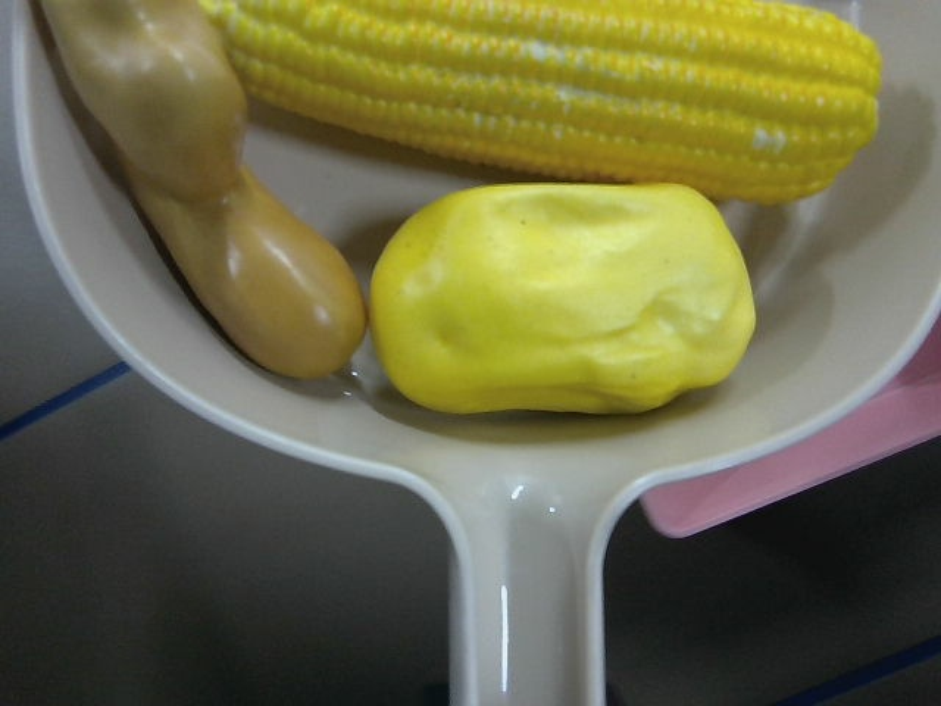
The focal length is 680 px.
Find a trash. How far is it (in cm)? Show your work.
Position in the image: (559, 294)
Endpoints: (369, 299), (753, 299)
Apparent span = 753 - 369 = 384 px
True span ≈ 9.3 cm
Depth = focal length · true span / apparent span = 680 · 9.3 / 384 = 16.5 cm
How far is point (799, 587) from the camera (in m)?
0.426
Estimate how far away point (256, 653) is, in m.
0.494
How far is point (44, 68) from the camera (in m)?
0.146
